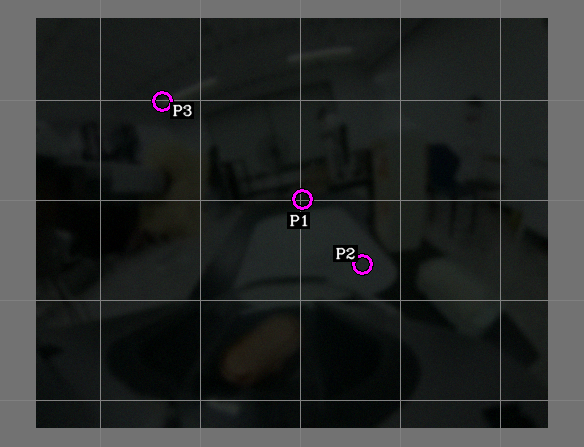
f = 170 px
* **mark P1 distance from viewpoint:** 30.1 in.
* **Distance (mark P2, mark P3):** 163.4 in.
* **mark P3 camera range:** 93.6 in.
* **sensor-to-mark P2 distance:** 12.7 in.
